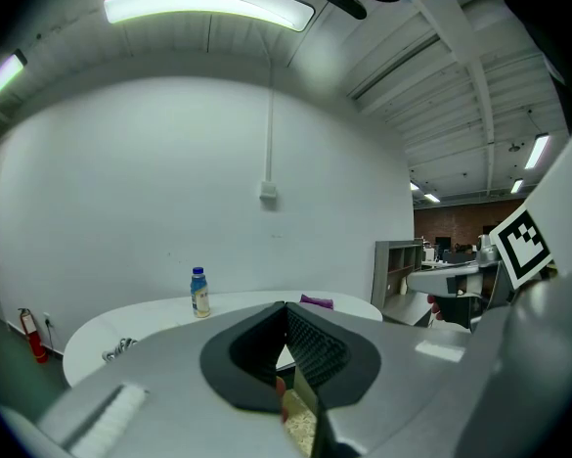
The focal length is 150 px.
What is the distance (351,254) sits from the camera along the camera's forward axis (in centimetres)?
112.5

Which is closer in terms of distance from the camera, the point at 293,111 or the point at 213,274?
the point at 213,274

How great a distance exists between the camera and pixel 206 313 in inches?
20.01

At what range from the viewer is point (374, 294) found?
120.2 centimetres

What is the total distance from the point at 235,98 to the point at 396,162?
1917 millimetres

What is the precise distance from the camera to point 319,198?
3.349 feet

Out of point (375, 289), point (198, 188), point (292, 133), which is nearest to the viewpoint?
point (198, 188)

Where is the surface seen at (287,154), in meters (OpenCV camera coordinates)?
(0.014, -0.508, 0.940)

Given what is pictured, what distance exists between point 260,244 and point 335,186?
0.72 metres

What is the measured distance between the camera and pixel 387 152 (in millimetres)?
1482

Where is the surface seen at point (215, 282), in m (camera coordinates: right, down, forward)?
(-0.389, 0.295, 0.742)

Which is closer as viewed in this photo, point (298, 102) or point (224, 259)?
point (224, 259)

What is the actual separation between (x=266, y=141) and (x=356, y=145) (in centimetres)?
90.2

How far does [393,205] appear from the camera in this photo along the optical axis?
1.43 m

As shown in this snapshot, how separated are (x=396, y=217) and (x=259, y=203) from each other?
151.7 centimetres

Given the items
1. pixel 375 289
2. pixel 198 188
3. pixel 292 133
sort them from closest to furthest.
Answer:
pixel 198 188 → pixel 292 133 → pixel 375 289

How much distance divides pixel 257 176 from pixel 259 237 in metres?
0.37

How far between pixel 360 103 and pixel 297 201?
156.5cm

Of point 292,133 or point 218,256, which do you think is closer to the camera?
point 218,256

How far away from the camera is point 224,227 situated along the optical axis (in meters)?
0.77

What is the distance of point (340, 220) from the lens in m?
1.09

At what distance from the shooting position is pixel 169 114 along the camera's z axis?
2.118 ft

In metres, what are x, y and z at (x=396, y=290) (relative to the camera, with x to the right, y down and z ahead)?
(1.311, 0.721, 1.440)
